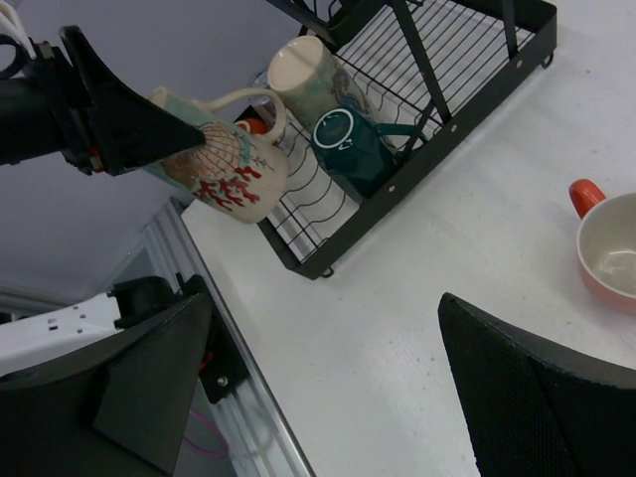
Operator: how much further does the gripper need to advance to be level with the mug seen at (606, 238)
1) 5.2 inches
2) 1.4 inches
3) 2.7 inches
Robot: 1
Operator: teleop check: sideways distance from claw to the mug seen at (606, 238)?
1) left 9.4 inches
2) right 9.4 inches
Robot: 2
